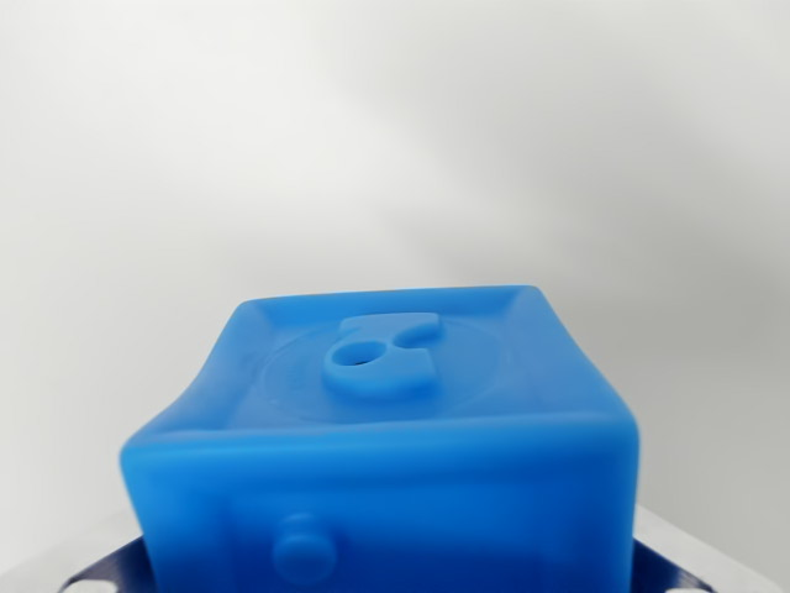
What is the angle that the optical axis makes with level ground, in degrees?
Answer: 74
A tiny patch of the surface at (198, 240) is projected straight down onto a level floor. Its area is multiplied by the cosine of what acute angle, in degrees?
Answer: 0
